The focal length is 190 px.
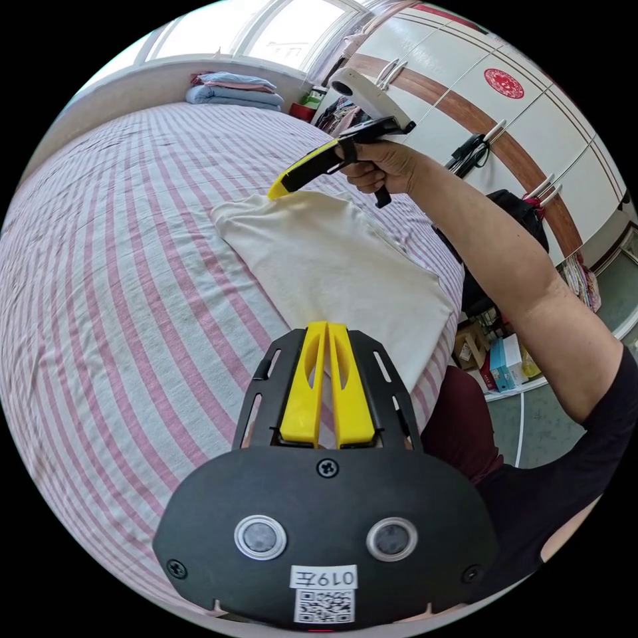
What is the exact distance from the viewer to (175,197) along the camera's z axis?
24.7 cm

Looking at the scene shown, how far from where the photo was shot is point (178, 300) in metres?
0.20

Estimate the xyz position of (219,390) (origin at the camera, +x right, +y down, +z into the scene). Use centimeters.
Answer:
(-11.2, 7.4, 18.0)

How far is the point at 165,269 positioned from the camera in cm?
19.7

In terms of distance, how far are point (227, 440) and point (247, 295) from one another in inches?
7.12

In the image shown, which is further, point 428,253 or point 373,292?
point 428,253

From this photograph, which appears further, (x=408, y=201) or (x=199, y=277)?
(x=408, y=201)

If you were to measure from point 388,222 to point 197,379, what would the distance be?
657 millimetres

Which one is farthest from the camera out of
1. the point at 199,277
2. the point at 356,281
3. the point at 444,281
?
the point at 444,281

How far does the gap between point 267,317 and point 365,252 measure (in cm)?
24.5

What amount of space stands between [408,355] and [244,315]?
10.24 inches

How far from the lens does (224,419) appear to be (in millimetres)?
168

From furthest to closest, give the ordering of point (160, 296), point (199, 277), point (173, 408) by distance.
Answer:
point (199, 277)
point (160, 296)
point (173, 408)

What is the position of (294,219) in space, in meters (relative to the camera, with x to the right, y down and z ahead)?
(-0.049, -0.184, 0.305)

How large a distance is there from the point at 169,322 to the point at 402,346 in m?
0.34

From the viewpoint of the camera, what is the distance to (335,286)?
0.29m

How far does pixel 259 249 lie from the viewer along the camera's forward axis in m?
0.26

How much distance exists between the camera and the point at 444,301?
15.27 inches

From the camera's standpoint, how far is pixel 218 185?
309 millimetres

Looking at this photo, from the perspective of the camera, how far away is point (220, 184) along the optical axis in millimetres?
313

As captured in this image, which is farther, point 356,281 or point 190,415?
point 356,281

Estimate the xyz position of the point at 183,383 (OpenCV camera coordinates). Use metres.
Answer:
(-0.151, 0.066, 0.165)

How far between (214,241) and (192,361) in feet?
0.61
